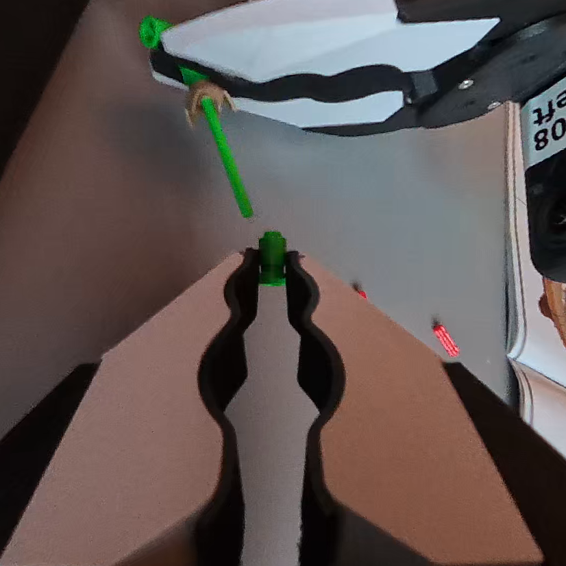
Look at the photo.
Depth of the spot at (x=45, y=510) from the viewer? Reply in plain English.
Answer:
Depth: 2.7in.
The spot at (x=73, y=235) farther than the spot at (x=162, y=335) by? Reply in plain English.
Answer:
My estimate is 1.9in.
At what distance from the camera does the spot at (x=392, y=194) appear? Reply in plain English.
Answer:
It's about 9.8in away.
what is distance between the spot at (x=162, y=335) and the spot at (x=388, y=467)
Reply in plain English.
Answer:
Approximately 1.9in.
What depth does the camera see the spot at (x=388, y=467) at? Reply in plain English.
Answer:
About 3.0in from the camera.
is the spot at (x=3, y=253) nearer to camera compared to the spot at (x=87, y=555)
Answer:
no
